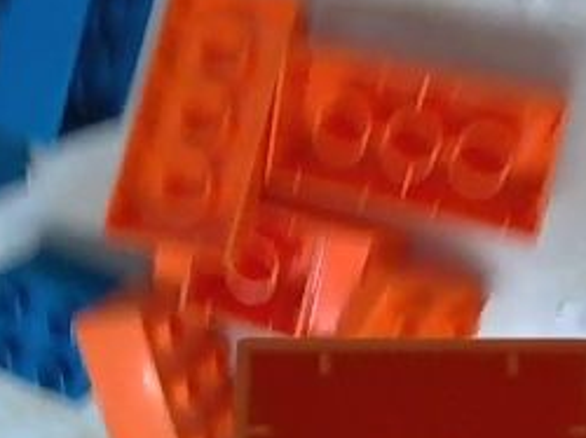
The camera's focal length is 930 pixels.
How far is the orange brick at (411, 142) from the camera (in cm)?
21.0
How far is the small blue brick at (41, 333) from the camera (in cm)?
24.3
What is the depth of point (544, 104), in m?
0.197
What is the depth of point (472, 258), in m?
0.230
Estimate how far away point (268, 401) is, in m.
0.081
